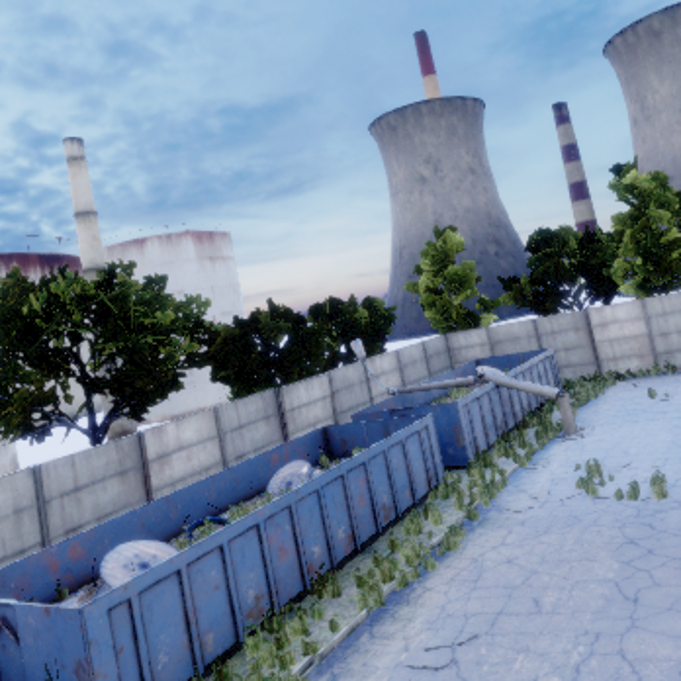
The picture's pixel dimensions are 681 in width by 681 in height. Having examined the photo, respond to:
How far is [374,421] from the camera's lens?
69.5 feet

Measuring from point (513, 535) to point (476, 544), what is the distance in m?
0.91

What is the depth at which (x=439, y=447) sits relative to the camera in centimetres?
2005

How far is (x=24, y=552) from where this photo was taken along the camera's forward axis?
17.2 m

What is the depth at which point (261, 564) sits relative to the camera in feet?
44.8

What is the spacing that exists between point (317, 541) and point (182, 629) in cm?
379

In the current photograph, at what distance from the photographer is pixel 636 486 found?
15.3 metres

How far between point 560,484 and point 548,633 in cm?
752

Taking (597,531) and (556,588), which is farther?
(597,531)

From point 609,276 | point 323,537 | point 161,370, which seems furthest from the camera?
point 609,276

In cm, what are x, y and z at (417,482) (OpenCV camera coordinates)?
(237, 405, 1882)

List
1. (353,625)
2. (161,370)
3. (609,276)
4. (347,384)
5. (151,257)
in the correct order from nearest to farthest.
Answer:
(353,625) < (161,370) < (347,384) < (609,276) < (151,257)

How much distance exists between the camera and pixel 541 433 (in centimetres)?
2259

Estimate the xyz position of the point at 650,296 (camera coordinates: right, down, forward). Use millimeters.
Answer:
(17211, -2402, 32717)

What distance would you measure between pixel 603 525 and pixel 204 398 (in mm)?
51401

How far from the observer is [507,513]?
16516mm

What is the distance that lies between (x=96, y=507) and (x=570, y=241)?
29925 mm

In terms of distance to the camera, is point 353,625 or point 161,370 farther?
point 161,370

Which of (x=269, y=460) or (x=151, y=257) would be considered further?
(x=151, y=257)

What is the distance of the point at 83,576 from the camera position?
15.4 m

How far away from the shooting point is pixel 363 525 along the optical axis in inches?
649

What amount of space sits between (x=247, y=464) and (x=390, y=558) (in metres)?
5.72

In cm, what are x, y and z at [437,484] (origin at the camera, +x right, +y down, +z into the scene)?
(308, 432, 1970)
